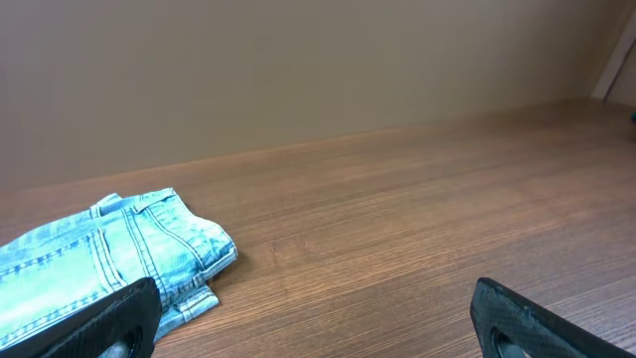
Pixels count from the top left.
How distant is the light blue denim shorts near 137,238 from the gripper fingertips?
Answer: Approx. 313 mm
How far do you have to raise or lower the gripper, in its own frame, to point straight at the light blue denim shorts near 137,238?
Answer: 134 mm down
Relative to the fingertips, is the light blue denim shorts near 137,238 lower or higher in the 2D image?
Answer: Higher
